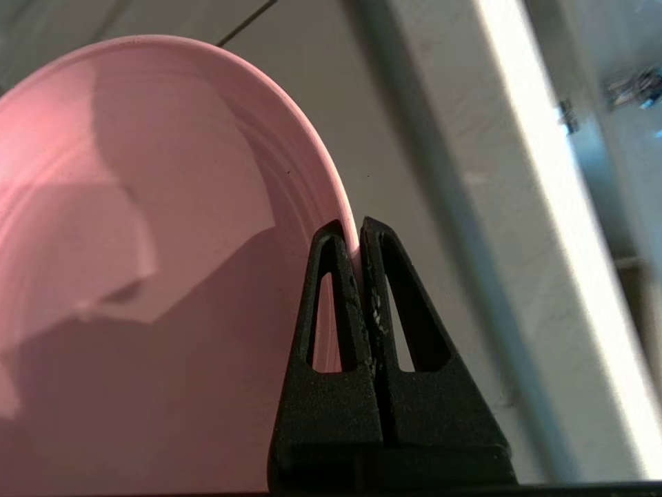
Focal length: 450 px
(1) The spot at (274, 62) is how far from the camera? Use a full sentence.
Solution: The estimated depth of the spot at (274, 62) from the camera is 311 millimetres.
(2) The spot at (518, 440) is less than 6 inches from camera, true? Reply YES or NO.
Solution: NO
